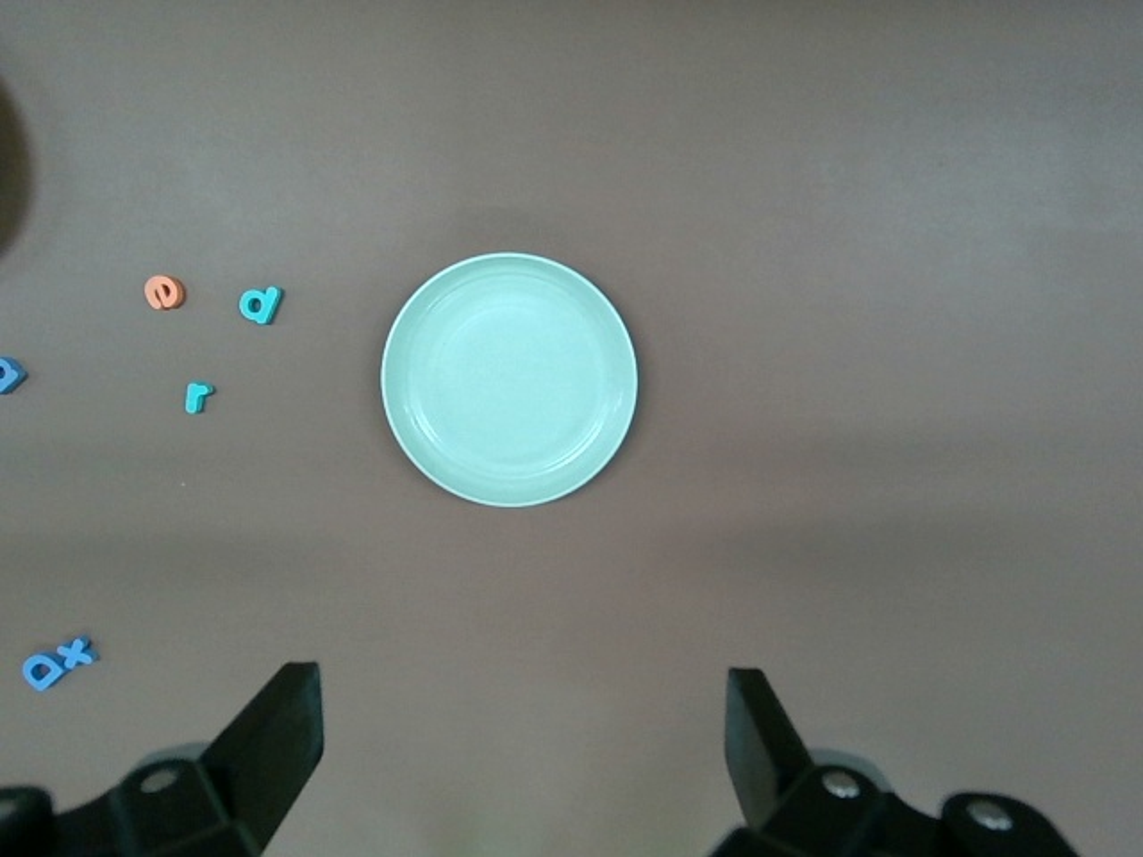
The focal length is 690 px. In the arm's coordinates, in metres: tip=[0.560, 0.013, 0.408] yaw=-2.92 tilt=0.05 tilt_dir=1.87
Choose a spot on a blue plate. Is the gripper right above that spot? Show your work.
Blue plate: at (509, 379)
Spot straight below the gripper: (555, 419)
Offset right in the picture ≈ -0.036 m
Offset up in the picture ≈ 0.034 m
Picture right, in the arm's axes = (cos(yaw), sin(yaw)) = (cos(-2.92), sin(-2.92)) = (-0.976, -0.220)
Picture up, in the arm's axes = (-sin(yaw), cos(yaw)) = (0.220, -0.976)
Move = offset right × picture right + offset up × picture up = -0.036 × (-0.976, -0.220) + 0.034 × (0.220, -0.976) = (0.043, -0.025) m
New position = tip + move = (0.560, 0.013) + (0.043, -0.025) = (0.603, -0.012) m
Length of the move = √(0.043² + (-0.025)²) = 0.050 m
Lined up (within 0.02 m)? 0.050 ≥ 0.02, so no
